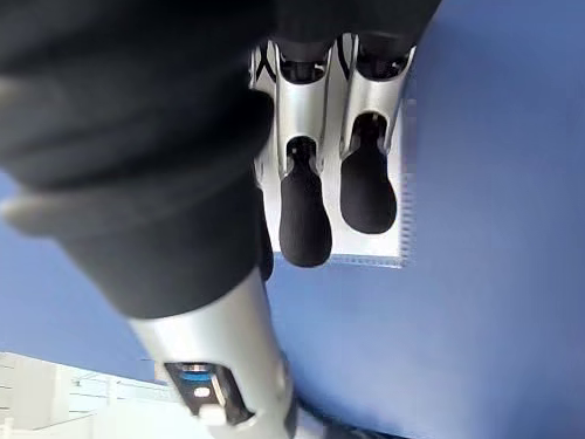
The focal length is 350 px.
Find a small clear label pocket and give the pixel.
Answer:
(389, 255)

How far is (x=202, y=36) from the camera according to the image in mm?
47

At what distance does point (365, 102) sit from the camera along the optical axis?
12.7cm

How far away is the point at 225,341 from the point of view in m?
0.072

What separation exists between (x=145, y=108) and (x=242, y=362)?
5.8cm

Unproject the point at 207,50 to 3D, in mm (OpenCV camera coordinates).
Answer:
(-11, -22, 48)

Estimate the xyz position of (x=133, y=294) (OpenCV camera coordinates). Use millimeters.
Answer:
(-28, 13, 58)

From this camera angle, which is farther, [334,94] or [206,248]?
[334,94]

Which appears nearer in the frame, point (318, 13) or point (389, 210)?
point (318, 13)

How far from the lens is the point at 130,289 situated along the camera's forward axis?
0.190 ft

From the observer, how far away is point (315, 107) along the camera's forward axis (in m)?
0.132

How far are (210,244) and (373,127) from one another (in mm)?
94

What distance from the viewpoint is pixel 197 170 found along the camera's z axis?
0.051 meters

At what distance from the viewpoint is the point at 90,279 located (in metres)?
0.059

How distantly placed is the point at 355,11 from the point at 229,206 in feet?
0.151

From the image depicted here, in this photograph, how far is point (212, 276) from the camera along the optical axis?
2.42 inches

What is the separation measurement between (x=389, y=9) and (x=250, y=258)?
0.055 meters

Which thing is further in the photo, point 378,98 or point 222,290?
point 378,98
